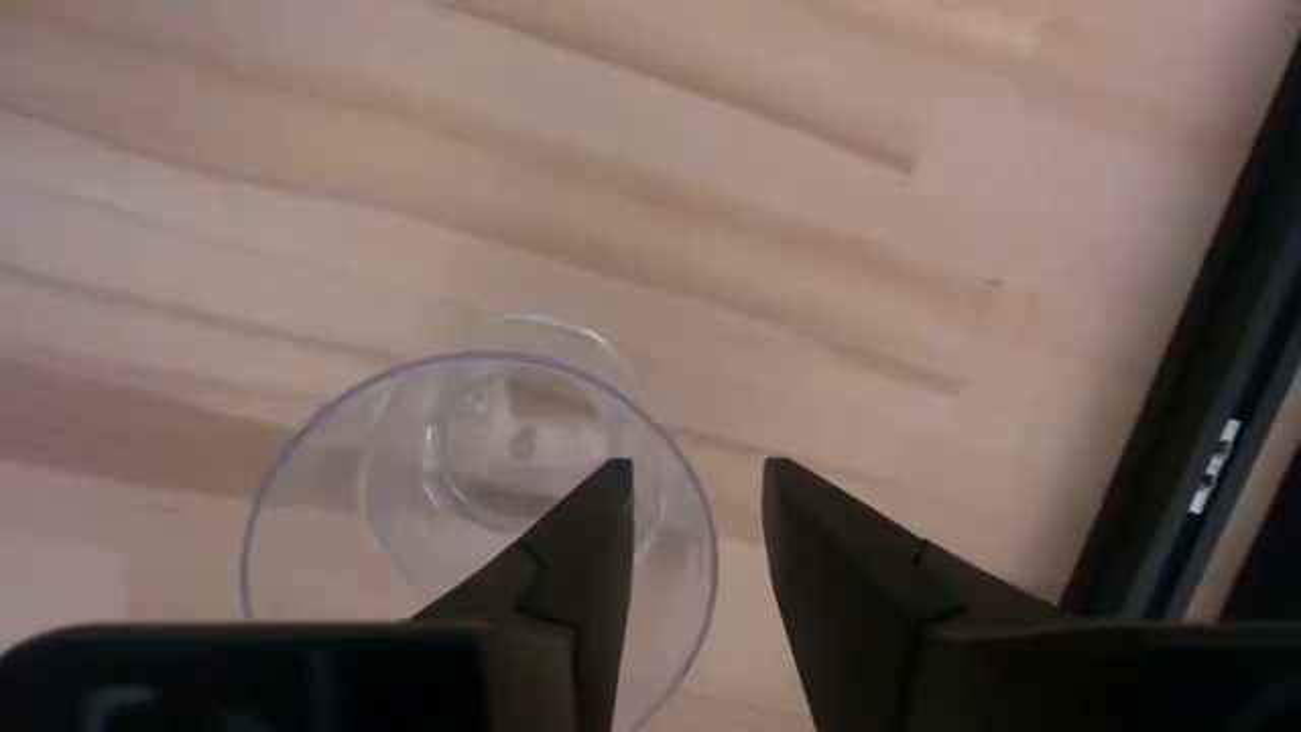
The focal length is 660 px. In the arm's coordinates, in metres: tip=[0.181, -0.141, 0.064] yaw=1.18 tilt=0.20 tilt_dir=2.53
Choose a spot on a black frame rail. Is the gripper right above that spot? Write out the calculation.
Black frame rail: pixel (1226, 373)
Where the gripper would land: (672, 387)
Gap right in the picture ≈ 0.164 m
Gap up in the picture ≈ 0.005 m
Picture right, in the arm's axes = (cos(yaw), sin(yaw)) = (cos(1.18), sin(1.18)) = (0.381, 0.925)
Picture up, in the arm's axes = (-sin(yaw), cos(yaw)) = (-0.925, 0.381)
Move = gap right * picture right + gap up * picture up = 0.164 * (0.381, 0.925) + 0.005 * (-0.925, 0.381) = (0.058, 0.154) m
Goal = tip + move = (0.181, -0.141) + (0.058, 0.154) = (0.239, 0.013) m
Length of the move = sqrt(0.058^2 + 0.154^2) = 0.165 m
Lined up (within 0.02 m)? 0.165 >= 0.02, so no
